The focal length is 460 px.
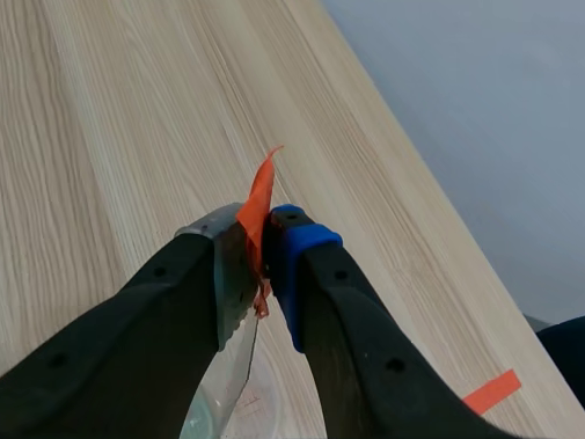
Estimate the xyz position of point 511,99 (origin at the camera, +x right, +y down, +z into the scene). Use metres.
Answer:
(0.411, -0.226, 0.829)

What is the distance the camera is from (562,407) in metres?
0.467

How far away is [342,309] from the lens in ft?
0.257

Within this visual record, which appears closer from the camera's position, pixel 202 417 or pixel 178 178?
pixel 202 417

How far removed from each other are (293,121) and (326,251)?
458 mm

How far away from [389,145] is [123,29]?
0.348 metres

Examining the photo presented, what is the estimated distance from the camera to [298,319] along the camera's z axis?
0.355 feet

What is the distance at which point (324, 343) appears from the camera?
8.5cm

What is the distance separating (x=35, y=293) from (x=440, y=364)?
362mm

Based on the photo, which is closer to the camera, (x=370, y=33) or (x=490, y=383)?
(x=490, y=383)

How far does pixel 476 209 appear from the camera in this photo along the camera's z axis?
1.089 m

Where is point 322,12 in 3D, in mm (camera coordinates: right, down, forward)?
(46, -320, 690)

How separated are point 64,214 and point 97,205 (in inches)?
1.09

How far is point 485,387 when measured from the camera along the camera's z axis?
17.57 inches

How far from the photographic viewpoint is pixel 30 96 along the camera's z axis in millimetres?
425

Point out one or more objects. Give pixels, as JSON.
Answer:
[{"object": "orange tag", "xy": [257, 196]}]

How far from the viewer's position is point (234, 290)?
115 mm

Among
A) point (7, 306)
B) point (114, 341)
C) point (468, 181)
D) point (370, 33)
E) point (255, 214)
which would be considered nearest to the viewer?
point (114, 341)
